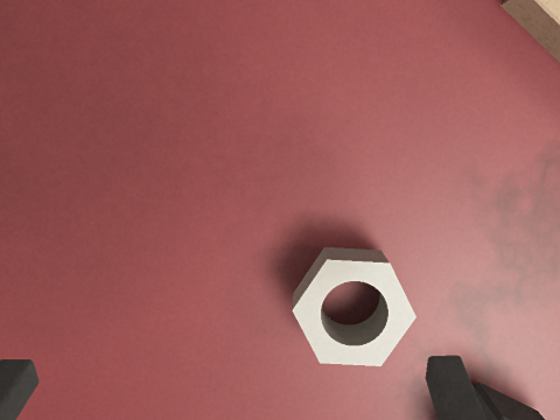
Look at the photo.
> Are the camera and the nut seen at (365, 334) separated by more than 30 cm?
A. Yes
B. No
B
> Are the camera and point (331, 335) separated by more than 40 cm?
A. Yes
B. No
B
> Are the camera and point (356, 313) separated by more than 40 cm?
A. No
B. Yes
A
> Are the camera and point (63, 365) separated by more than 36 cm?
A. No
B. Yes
A
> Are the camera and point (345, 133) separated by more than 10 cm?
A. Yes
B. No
A
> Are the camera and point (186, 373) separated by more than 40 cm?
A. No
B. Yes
A
